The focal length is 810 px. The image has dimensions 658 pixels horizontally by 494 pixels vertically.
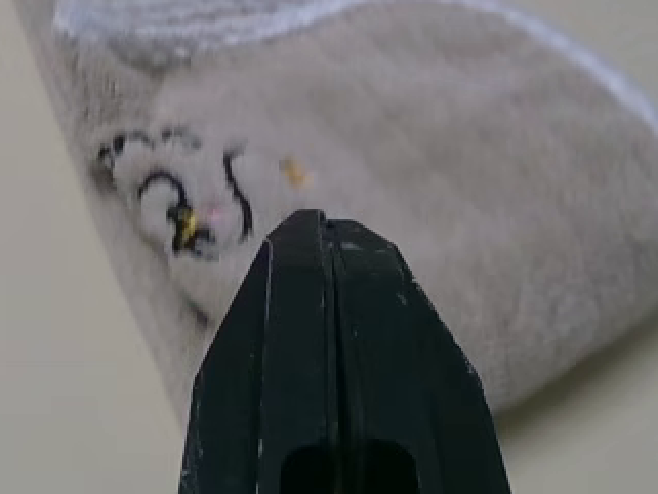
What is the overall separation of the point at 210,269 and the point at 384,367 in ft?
0.285

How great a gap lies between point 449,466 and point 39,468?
0.367ft

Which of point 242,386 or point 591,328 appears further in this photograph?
point 591,328

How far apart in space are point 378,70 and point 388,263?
0.128 meters

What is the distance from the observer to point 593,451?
0.197 metres

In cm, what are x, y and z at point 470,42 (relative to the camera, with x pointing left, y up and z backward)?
(-4.0, 5.8, -23.1)

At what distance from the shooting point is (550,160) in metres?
0.204

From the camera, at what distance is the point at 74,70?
214 mm

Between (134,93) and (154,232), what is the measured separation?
0.048m

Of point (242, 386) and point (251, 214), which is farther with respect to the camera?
point (251, 214)

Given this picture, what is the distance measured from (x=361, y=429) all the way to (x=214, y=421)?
15 millimetres

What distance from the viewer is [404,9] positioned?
24.1 cm

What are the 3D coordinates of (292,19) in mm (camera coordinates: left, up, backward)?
(11, 68, -239)

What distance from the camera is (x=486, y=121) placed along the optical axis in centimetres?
21.2

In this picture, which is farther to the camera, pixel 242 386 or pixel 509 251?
pixel 509 251

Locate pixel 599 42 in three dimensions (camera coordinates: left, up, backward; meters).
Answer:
(-0.100, 0.077, -0.309)

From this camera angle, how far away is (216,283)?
0.169m

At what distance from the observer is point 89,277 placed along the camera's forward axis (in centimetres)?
19.4

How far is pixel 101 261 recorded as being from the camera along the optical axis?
19.7cm

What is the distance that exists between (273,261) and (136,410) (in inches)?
3.28

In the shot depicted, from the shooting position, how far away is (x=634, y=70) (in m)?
0.302
